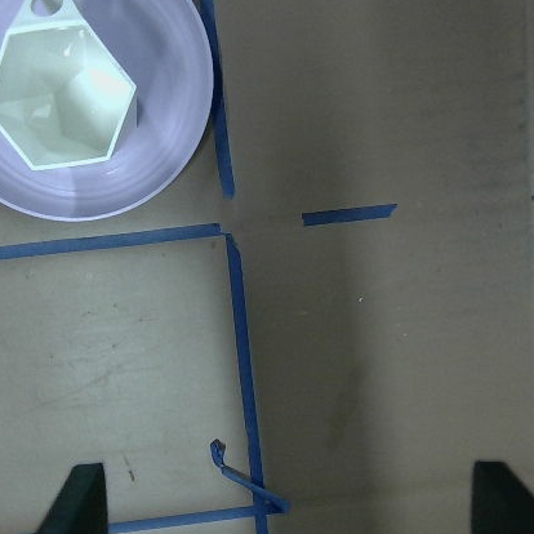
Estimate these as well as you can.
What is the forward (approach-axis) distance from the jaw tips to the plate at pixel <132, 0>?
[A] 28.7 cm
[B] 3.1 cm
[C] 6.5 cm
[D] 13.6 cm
A
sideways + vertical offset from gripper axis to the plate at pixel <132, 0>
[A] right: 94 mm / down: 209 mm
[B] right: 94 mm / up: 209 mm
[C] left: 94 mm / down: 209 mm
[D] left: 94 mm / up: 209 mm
D
